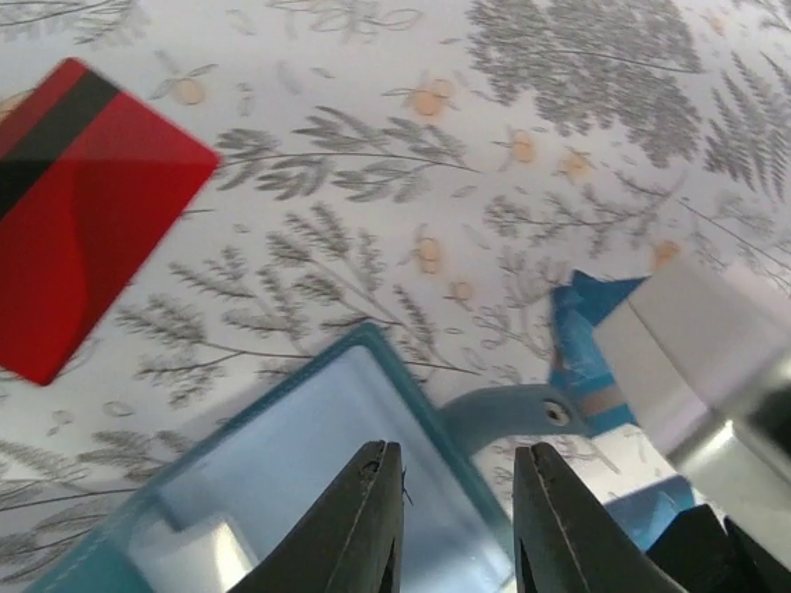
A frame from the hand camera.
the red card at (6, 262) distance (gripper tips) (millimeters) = 145
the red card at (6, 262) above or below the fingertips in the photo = above
